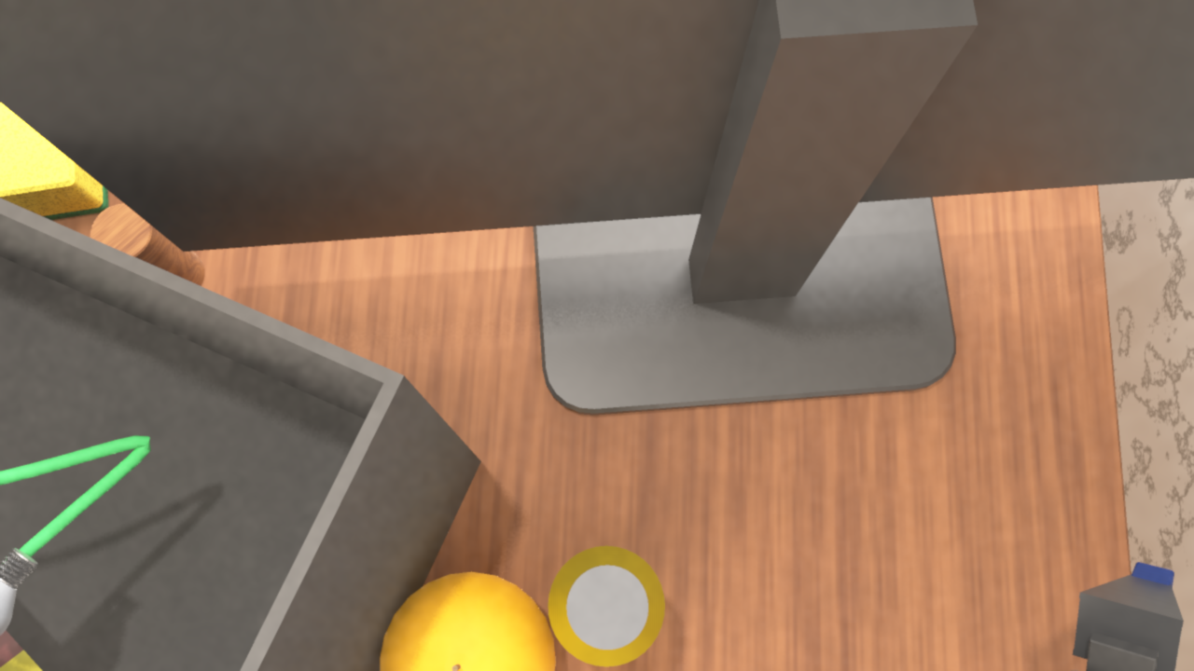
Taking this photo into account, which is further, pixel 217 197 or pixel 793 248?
pixel 793 248

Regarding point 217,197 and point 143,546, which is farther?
point 143,546

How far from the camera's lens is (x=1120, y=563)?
0.522 meters

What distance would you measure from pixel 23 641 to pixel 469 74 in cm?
38.1

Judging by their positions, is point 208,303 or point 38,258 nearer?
point 208,303

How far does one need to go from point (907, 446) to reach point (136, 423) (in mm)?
405

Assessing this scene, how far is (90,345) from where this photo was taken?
547 millimetres

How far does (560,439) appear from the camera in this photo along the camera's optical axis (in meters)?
0.538

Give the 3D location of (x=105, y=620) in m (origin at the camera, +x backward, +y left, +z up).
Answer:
(-0.513, 0.246, -0.143)

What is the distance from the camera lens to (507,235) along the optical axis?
22.26 inches

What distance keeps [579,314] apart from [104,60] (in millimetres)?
279

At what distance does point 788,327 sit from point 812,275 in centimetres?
3.2

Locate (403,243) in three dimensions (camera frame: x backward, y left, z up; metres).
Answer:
(-0.564, 0.107, 0.051)

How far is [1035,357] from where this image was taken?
1.799 feet

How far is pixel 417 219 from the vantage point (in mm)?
468

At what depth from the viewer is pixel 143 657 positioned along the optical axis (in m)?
0.509

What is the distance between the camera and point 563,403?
53.4 cm
